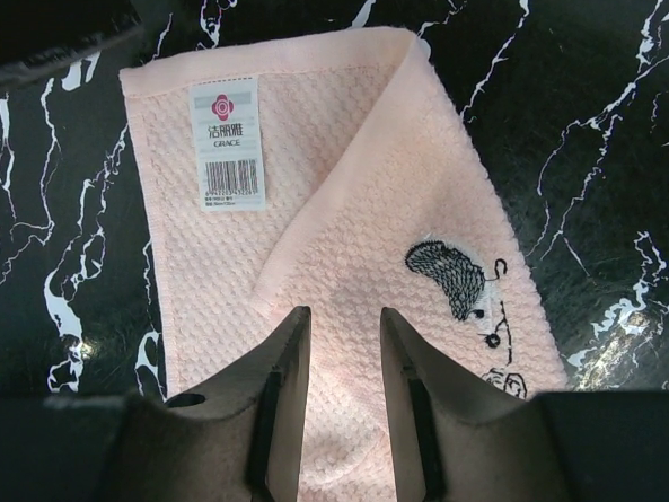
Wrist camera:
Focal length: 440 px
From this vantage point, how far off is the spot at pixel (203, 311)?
19.9 centimetres

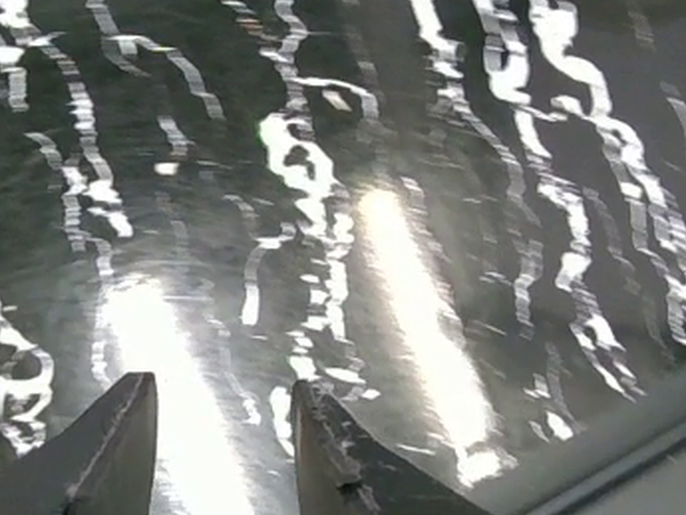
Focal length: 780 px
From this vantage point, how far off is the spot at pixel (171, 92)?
34.5 centimetres

